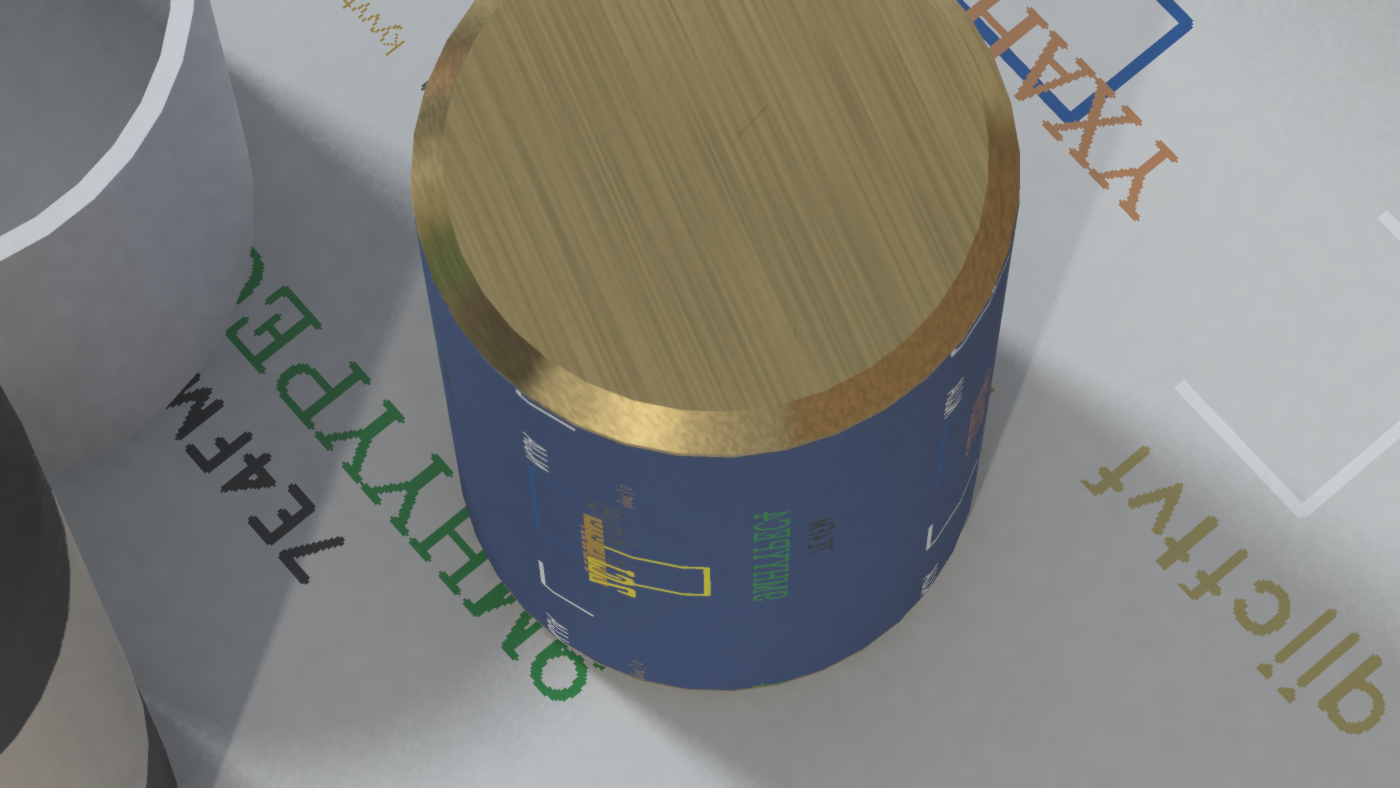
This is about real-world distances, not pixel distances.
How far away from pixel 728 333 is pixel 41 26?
6.72 inches

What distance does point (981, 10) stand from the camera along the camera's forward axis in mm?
683

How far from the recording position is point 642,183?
1.820 ft

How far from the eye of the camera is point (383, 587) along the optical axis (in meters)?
0.653

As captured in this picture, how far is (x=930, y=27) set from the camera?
56.1 cm

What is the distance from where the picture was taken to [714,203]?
55.4 cm

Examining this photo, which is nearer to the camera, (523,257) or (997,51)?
(523,257)

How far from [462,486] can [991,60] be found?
11.9 centimetres

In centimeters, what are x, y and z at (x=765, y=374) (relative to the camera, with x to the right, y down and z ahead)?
(0.8, -0.2, 54.7)

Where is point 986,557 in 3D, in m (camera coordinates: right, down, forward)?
(0.041, 0.023, 0.654)

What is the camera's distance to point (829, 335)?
54.8 cm

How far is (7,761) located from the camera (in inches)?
20.86

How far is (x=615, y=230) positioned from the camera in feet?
1.814

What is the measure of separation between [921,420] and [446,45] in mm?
74

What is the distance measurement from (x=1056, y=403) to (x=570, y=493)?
0.359 ft

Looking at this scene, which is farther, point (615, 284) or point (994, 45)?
point (994, 45)

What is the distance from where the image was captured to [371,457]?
2.164ft

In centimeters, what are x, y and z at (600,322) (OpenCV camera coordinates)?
(-1.2, -0.9, 54.9)

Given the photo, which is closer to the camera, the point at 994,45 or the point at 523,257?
the point at 523,257

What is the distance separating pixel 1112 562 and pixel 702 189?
0.125 meters

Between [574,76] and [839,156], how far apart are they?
3.4 cm
